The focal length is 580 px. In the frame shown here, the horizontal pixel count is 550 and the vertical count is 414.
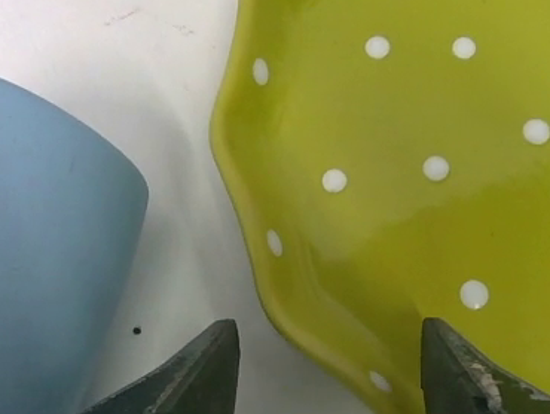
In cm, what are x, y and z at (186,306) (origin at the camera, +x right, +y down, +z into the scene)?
(-2.3, 2.7, 15.8)

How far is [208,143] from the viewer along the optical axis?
0.171 metres

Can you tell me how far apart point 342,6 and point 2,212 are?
108 mm

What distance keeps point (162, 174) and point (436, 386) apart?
0.318 ft

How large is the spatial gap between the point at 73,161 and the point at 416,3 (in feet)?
0.346

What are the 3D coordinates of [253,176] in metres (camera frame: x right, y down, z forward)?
(-0.005, -0.008, 0.154)

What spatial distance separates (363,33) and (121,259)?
9.2 cm

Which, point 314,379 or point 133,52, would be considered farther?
point 133,52

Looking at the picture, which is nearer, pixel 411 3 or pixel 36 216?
pixel 36 216

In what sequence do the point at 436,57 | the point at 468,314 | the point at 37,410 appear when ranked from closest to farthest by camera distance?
the point at 37,410
the point at 468,314
the point at 436,57

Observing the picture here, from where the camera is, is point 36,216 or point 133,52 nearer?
point 36,216

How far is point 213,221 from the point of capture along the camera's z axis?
0.537 feet

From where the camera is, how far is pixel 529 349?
139 millimetres

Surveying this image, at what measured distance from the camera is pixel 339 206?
0.510 ft

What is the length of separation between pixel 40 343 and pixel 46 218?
0.083 feet

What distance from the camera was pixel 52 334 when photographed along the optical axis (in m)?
0.123

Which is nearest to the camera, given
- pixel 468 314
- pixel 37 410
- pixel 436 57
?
pixel 37 410

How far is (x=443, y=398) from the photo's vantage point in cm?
10.6

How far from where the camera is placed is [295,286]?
5.73 inches

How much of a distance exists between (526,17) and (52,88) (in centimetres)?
14.0

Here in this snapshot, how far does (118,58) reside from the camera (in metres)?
0.183

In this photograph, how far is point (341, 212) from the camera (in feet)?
0.508

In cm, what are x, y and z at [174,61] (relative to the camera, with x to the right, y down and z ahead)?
(-2.9, -4.3, 18.1)
